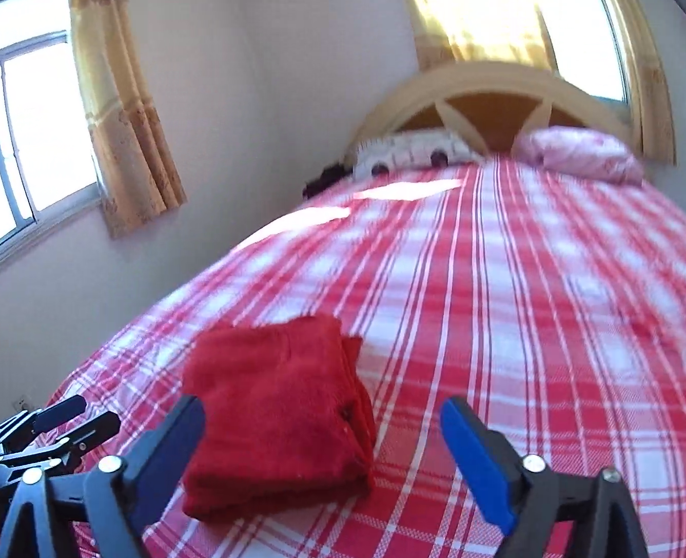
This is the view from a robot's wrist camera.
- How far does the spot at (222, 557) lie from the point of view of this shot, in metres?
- 0.170 metres
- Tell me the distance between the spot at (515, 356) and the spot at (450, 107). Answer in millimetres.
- 1611 millimetres
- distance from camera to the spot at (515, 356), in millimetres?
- 320 millimetres
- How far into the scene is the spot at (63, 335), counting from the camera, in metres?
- 0.946 metres
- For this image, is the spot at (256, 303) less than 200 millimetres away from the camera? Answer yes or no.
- No
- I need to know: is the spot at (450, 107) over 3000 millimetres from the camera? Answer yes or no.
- No
